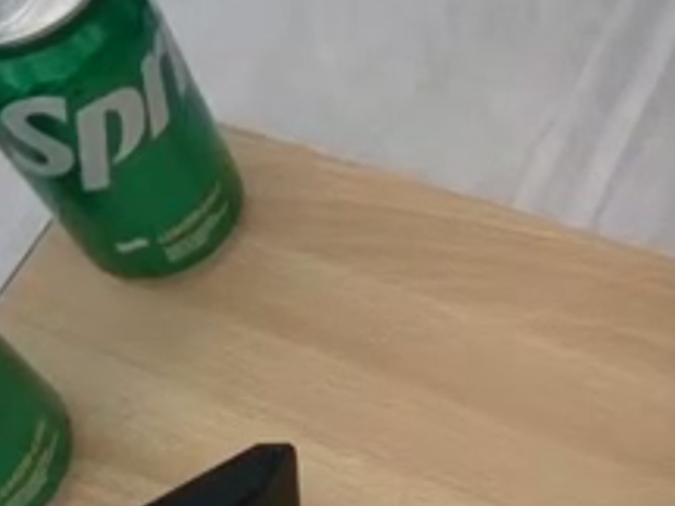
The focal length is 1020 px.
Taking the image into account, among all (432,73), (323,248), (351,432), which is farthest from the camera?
(432,73)

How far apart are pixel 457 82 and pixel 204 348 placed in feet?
0.648

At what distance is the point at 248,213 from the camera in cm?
40.9

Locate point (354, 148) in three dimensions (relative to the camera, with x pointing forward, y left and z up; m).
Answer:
(0.483, -0.010, 0.048)

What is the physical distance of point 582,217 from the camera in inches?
17.18

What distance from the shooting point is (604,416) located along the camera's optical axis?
0.328m

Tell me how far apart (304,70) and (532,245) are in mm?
190

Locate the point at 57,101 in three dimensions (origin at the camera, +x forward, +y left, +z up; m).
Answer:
(0.309, 0.079, 0.043)

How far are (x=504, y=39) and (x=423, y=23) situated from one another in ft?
0.142

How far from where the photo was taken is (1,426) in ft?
1.042

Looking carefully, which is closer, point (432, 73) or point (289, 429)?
point (289, 429)

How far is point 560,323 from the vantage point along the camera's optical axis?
1.150 ft

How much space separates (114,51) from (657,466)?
211 mm

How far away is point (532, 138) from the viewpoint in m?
0.466

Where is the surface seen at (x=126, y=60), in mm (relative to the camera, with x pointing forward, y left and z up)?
(315, 61, 56)

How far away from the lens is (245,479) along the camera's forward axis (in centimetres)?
9.6

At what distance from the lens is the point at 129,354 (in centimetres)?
38.0

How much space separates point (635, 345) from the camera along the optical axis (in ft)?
1.114

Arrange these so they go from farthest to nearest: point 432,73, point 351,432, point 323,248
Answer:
point 432,73, point 323,248, point 351,432

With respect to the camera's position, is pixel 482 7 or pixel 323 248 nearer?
pixel 323 248

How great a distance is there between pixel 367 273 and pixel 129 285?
0.299 feet

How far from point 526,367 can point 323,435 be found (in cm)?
7.3
